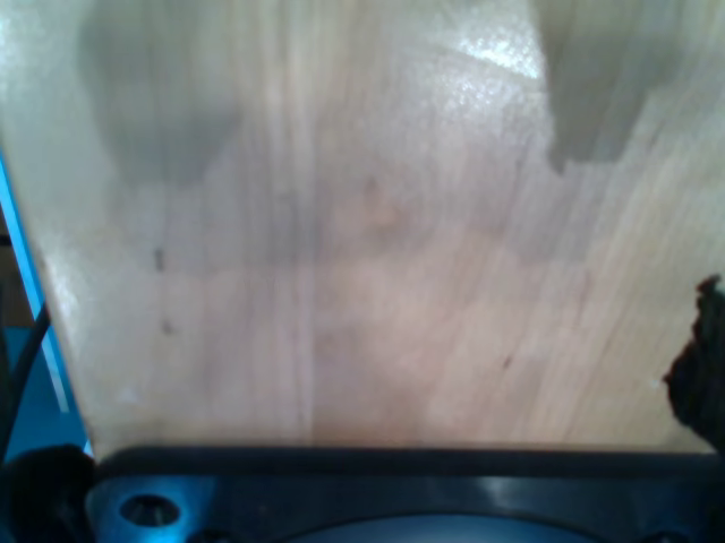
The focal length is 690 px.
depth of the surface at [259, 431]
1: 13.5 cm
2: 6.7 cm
1
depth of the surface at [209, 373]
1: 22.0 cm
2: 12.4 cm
2
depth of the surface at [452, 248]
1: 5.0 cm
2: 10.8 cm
2
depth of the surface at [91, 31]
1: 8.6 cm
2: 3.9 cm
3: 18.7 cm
1
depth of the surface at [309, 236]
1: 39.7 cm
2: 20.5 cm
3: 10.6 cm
3
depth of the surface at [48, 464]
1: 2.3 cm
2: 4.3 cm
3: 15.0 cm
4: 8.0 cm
3
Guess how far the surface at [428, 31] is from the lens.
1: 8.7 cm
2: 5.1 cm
1
